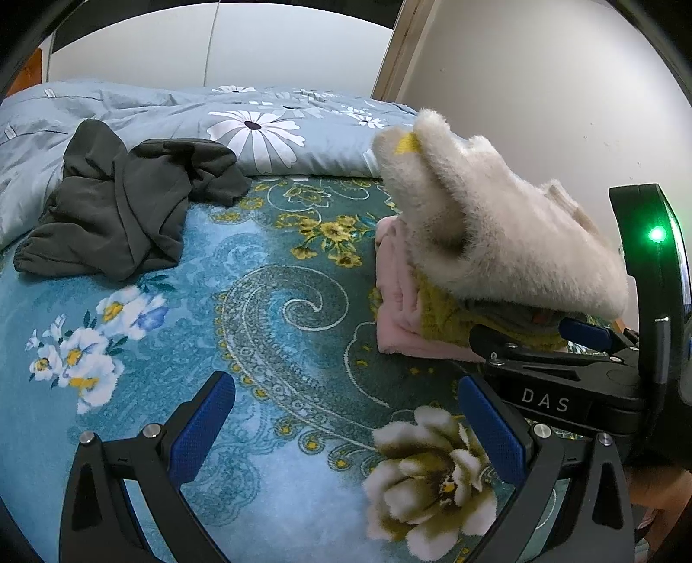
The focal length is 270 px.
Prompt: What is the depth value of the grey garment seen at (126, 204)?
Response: It's about 26.4 centimetres away.

